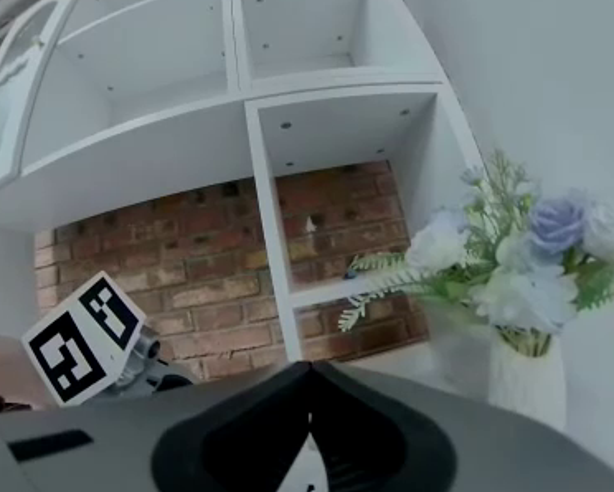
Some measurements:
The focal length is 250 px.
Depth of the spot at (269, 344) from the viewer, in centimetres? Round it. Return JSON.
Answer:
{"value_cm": 54}
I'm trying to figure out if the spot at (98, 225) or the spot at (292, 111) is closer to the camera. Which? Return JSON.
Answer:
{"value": "spot at (292, 111)"}
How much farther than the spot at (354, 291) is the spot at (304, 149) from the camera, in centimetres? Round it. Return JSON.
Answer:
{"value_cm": 15}
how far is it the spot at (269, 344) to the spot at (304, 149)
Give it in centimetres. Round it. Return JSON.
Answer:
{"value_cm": 42}
